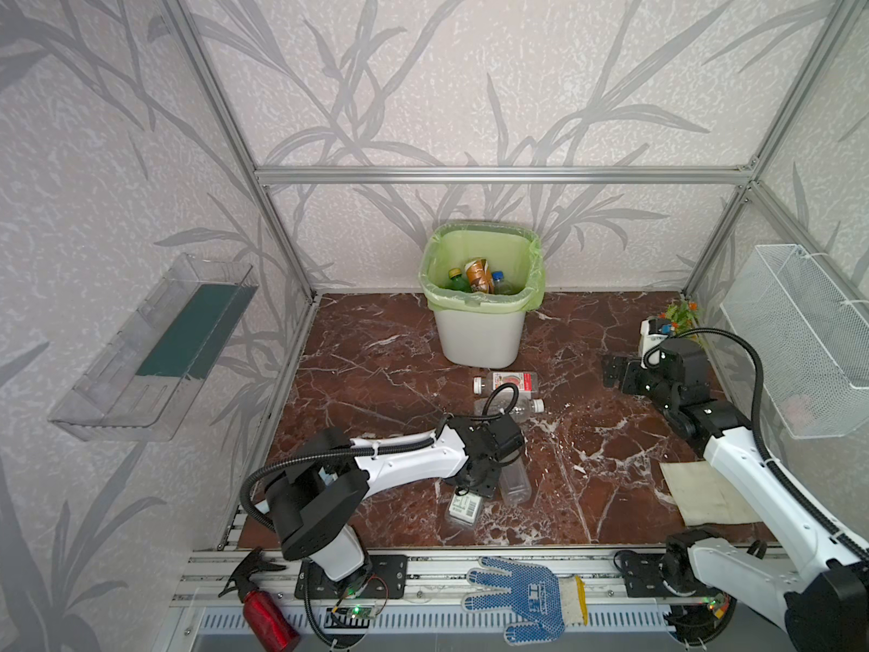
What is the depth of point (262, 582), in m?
0.768
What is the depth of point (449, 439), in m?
0.588
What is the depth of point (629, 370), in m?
0.726
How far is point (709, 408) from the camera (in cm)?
58.1
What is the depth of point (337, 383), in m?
1.030
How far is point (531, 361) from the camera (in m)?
1.078
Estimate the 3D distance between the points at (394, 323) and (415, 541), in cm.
58.9
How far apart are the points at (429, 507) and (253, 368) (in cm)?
56.2
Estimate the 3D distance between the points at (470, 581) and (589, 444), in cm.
38.5
